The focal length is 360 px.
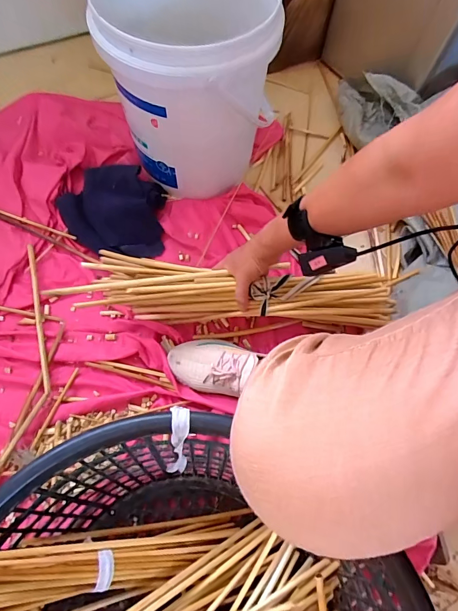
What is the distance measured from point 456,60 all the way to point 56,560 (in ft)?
3.714

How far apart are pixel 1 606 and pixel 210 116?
0.649 meters

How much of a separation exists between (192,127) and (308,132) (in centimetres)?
35.3

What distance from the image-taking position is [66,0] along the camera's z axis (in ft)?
2.811

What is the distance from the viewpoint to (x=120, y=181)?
2.321ft

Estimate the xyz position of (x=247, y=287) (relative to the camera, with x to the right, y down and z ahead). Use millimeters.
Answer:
(28, -28, 553)

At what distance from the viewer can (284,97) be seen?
0.865 metres

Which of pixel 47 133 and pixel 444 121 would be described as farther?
pixel 47 133

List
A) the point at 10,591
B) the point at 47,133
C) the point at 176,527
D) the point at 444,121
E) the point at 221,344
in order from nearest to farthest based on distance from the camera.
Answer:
1. the point at 444,121
2. the point at 10,591
3. the point at 176,527
4. the point at 221,344
5. the point at 47,133

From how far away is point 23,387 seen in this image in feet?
1.983

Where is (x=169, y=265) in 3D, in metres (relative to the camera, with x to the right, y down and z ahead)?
(-0.094, -0.063, 0.572)

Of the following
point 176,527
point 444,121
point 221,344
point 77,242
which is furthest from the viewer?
point 77,242

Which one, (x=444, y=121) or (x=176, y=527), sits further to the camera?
(x=176, y=527)

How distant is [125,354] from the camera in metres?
0.616

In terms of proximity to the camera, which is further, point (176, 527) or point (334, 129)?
point (334, 129)

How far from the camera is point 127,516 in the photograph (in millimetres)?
541

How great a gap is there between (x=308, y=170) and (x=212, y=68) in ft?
1.206

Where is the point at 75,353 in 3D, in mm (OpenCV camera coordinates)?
(-264, 83, 618)

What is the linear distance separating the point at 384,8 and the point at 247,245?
26.28 inches

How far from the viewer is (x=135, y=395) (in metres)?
0.596

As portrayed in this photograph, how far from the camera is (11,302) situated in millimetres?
658

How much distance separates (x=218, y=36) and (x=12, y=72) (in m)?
0.552

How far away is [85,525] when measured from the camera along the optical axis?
1.697 feet
